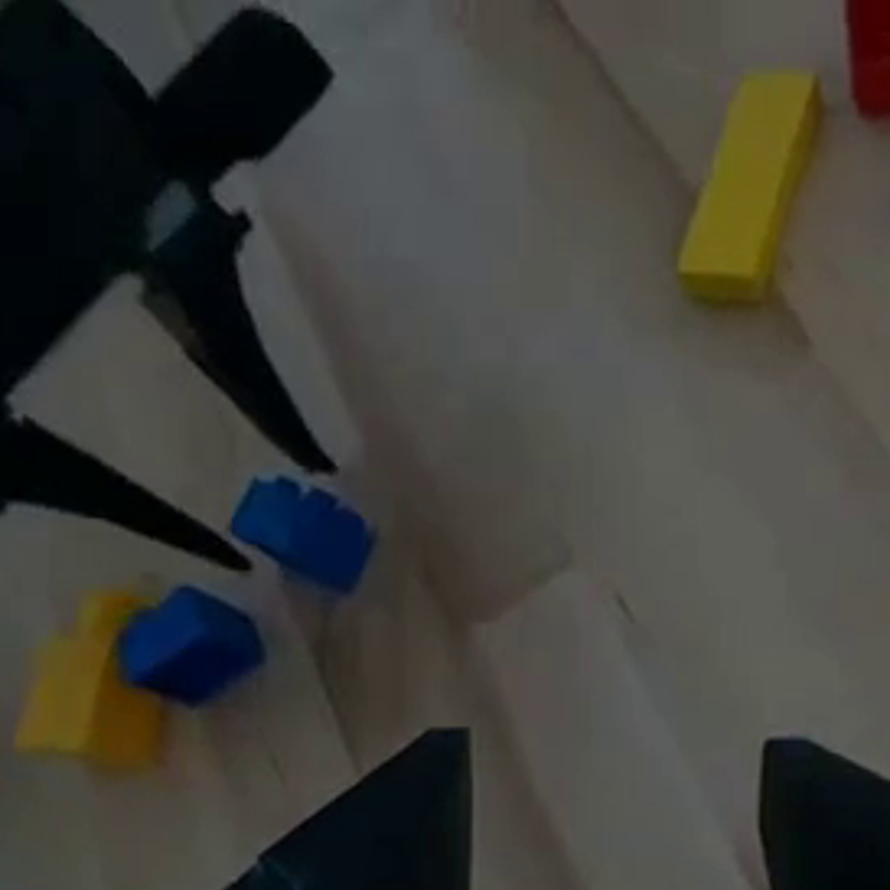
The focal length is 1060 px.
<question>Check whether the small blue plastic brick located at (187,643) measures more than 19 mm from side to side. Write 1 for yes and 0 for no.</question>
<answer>1</answer>
